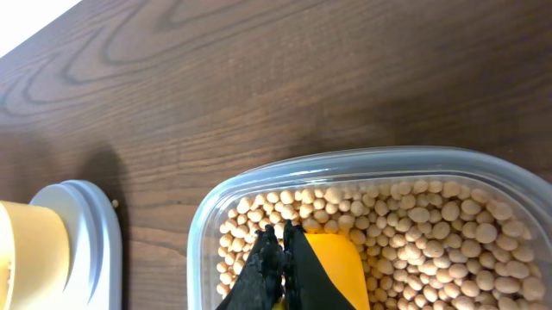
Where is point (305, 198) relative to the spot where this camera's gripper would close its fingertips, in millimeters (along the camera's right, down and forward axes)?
(16, -13, 42)

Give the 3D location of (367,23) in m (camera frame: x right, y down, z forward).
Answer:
(0.066, -0.090, 0.194)

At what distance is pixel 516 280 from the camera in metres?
0.101

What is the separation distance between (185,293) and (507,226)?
231mm

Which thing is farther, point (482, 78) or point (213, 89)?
point (213, 89)

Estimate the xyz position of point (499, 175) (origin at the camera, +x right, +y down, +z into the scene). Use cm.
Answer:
(7.6, 0.7, 9.3)

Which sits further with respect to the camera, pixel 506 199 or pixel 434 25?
pixel 434 25

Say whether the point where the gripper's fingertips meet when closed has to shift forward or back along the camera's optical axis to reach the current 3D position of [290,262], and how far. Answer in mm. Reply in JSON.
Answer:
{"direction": "back", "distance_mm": 18}

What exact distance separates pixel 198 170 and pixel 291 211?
132 millimetres

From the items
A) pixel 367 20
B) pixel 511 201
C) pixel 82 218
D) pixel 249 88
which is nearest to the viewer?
pixel 511 201

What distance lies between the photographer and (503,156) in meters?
0.149

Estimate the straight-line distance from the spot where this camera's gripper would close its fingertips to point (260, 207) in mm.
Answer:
54

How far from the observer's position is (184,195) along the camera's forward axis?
0.252 m

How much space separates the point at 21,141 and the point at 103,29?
0.752 ft

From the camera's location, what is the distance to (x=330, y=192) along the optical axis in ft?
0.437

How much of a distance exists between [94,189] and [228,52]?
0.651 ft

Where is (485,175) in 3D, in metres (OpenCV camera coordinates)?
(0.074, 0.008, 0.097)

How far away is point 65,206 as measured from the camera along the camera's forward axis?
0.272m

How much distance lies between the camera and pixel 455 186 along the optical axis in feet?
0.359

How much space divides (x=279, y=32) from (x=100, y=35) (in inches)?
10.41

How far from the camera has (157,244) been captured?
0.260m

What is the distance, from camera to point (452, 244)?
115mm

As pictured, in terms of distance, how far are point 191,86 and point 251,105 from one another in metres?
0.073

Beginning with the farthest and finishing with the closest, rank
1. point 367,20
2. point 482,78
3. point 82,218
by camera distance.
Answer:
1. point 82,218
2. point 367,20
3. point 482,78

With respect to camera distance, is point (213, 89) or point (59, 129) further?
point (59, 129)

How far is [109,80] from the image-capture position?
0.332 m

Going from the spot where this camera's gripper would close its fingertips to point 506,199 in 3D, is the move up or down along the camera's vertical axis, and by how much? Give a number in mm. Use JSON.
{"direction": "up", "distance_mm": 19}
